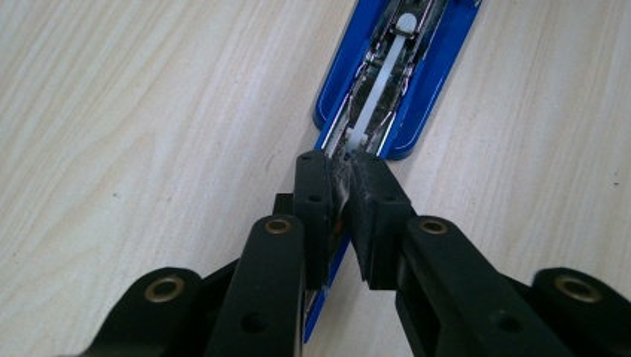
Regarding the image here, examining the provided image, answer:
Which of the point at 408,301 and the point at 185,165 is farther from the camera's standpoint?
the point at 185,165

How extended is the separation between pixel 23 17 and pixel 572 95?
0.934ft

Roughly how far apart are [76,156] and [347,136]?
0.131 m

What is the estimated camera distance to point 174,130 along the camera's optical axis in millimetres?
154

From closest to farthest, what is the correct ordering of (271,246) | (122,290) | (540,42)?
1. (271,246)
2. (122,290)
3. (540,42)

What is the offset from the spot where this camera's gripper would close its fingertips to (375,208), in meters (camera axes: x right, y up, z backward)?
(0.004, -0.005, 0.035)

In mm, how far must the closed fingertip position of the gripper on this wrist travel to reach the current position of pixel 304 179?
24

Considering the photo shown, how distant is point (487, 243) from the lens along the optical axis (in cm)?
14.1

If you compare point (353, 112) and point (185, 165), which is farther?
point (185, 165)

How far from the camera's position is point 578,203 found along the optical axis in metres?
0.145

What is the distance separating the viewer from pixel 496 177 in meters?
0.148

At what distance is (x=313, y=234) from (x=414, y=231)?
0.080ft

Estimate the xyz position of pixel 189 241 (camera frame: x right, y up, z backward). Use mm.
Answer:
(-55, -28, -142)

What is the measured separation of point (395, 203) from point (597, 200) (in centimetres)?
12.9

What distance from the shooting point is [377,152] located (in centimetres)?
10.9

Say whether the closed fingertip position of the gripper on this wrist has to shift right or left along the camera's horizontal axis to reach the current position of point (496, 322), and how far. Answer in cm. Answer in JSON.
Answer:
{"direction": "right", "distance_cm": 1.8}

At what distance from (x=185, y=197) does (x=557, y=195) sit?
0.169 meters

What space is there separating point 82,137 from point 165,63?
5.4 cm

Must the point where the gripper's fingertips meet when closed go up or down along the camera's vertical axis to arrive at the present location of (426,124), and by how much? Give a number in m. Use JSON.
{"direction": "up", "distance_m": 0.028}

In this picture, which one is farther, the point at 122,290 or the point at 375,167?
the point at 122,290

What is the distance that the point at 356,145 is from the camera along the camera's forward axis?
10.7 centimetres

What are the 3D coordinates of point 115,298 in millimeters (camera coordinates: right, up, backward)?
(-85, -51, -136)

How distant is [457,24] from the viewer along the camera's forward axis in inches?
6.08

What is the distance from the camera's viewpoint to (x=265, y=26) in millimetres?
168

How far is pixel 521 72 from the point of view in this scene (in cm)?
16.1

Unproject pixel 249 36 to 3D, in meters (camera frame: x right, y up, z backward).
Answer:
(-0.034, 0.074, -0.166)

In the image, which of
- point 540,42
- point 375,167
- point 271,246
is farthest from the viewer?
point 540,42
